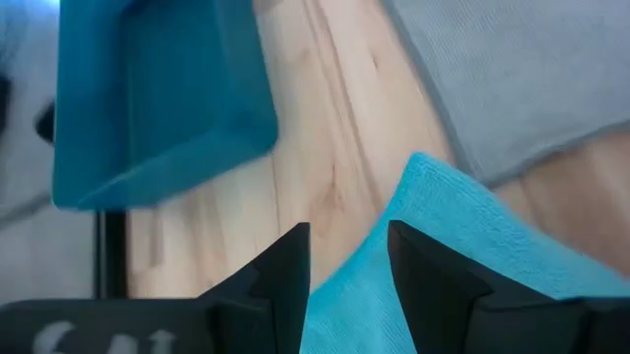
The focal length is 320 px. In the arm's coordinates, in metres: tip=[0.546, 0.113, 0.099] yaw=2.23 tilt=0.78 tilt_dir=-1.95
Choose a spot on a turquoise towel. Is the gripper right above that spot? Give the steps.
Turquoise towel: pixel (443, 203)
Going straight down, the gripper lands at: (406, 253)
Offset right in the picture ~ 0.027 m
Offset up in the picture ~ 0.021 m
Picture right, in the arm's axes = (cos(yaw), sin(yaw)) = (cos(2.23), sin(2.23)) = (-0.612, 0.790)
Picture up, in the arm's axes = (-sin(yaw), cos(yaw)) = (-0.790, -0.612)
Move = offset right * picture right + offset up * picture up = 0.027 * (-0.612, 0.790) + 0.021 * (-0.790, -0.612) = (-0.033, 0.008) m
Goal = tip + move = (0.546, 0.113) + (-0.033, 0.008) = (0.513, 0.121) m
Length of the move = sqrt((-0.033)**2 + 0.008**2) = 0.034 m
Lined up (within 0.02 m)? 0.034 >= 0.02, so no
